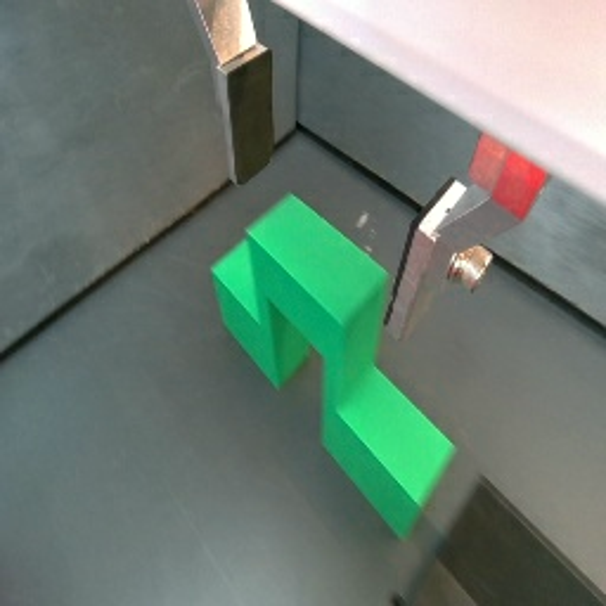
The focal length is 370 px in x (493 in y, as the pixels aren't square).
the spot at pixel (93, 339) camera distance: 275 mm
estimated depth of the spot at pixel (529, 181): 87 mm
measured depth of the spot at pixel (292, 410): 241 mm
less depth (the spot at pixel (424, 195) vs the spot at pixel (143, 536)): The spot at pixel (143, 536)
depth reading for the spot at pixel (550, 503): 207 mm
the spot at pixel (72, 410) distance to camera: 247 mm
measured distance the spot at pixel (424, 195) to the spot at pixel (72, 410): 300 mm
